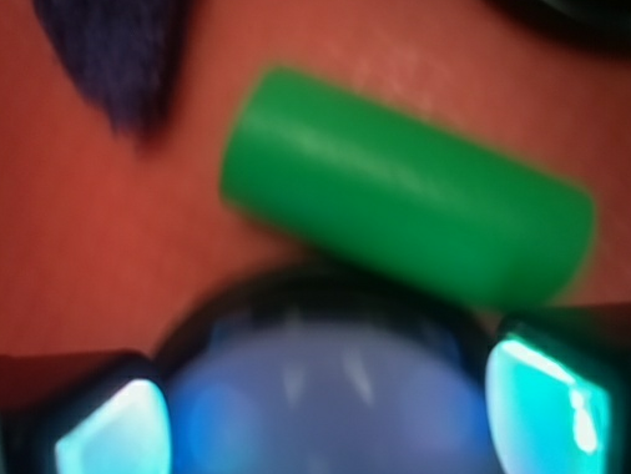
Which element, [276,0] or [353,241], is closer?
[353,241]

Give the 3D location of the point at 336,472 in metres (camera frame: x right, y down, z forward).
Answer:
(0.003, 0.039, 0.067)

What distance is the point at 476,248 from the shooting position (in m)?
0.069

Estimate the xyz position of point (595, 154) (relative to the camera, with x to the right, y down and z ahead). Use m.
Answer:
(0.067, -0.020, 0.094)

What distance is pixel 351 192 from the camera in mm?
70

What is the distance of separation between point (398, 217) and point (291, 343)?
0.090ft

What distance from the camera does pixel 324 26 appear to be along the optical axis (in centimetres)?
9.6

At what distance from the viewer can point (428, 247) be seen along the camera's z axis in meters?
0.071

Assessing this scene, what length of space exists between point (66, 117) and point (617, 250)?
0.141 metres

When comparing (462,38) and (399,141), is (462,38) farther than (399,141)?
Yes

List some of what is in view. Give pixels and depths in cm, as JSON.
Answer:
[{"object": "green cylinder", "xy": [405, 207], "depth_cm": 6.9}]

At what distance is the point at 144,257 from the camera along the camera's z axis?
10.3 centimetres

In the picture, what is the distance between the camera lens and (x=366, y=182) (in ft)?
0.227

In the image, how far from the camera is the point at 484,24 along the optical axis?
0.093 m

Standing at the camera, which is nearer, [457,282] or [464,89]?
[457,282]

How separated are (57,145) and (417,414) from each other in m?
0.104

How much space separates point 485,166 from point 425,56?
0.129ft

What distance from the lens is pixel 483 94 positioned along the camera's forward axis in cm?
9.5
